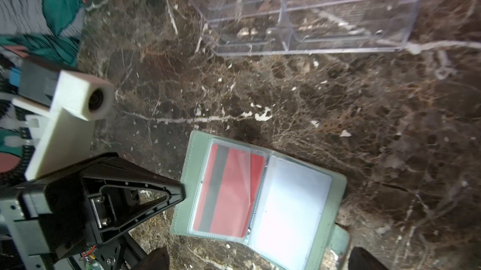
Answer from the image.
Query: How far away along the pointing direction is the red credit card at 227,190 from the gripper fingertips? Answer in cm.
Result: Projected onto the approach axis, the distance from the fingertips to the red credit card at 227,190 comes to 8.8 cm.
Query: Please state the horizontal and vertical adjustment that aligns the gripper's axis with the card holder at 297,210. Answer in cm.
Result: To center the card holder at 297,210 on the tool axis, the gripper moves 4.0 cm to the right and 3.5 cm down.
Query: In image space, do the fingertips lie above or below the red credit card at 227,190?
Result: The fingertips appear below the red credit card at 227,190 in the photo.
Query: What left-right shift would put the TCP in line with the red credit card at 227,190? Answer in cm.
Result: The off-center distance of the red credit card at 227,190 from the gripper centerline is 2.8 cm to the left.
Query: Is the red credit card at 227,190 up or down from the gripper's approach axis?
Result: For pointing at the red credit card at 227,190, the required vertical shift in the end effector's frame is down.
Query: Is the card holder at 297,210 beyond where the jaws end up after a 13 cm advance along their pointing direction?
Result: no
